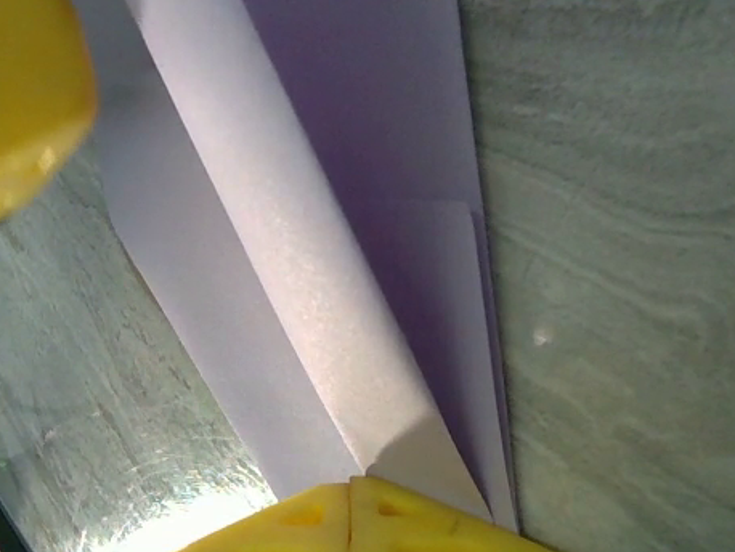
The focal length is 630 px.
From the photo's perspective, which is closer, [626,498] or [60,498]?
[626,498]

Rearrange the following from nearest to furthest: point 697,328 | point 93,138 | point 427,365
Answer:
point 697,328 → point 427,365 → point 93,138

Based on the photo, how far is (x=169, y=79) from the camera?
0.108 m

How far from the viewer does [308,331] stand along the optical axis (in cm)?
9.4

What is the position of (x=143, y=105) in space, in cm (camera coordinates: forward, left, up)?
(11.7, 4.3, 3.3)

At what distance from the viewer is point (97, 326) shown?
6.36 inches

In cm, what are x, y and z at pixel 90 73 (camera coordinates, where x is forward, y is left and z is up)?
(6.3, 2.9, 2.1)

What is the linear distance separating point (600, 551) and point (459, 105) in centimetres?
5.0

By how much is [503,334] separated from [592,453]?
1.5 cm

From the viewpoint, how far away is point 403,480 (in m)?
0.086

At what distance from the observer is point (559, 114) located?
0.198 ft

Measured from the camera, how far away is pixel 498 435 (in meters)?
0.073

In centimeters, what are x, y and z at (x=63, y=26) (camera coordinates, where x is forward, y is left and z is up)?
(6.0, 3.0, 2.5)

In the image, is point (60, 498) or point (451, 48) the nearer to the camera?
point (451, 48)

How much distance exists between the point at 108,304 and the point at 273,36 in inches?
3.71

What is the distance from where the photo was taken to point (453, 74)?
0.066 m

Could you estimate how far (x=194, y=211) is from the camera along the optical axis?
11.2 cm

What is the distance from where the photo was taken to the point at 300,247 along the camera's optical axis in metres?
0.091

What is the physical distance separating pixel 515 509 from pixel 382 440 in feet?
0.067

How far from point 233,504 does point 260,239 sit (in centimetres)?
6.2

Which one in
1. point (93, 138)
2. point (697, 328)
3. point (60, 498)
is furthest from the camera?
point (60, 498)

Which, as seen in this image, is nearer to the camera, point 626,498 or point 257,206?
point 626,498

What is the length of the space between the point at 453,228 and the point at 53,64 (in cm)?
4.5
